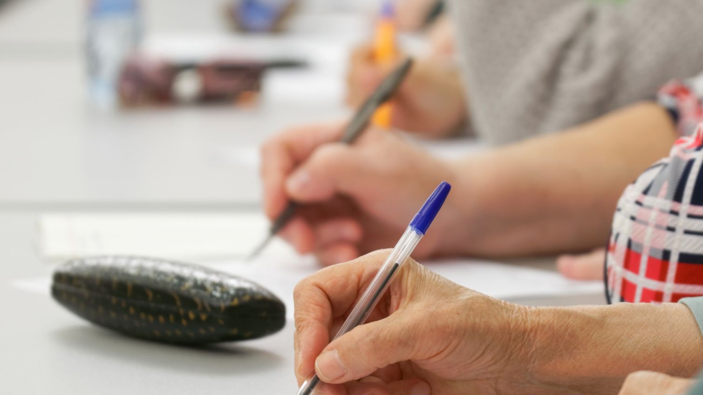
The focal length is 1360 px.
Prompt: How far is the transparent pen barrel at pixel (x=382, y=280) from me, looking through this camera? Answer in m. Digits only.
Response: 0.699

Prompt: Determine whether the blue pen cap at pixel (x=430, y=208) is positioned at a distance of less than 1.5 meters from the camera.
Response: Yep

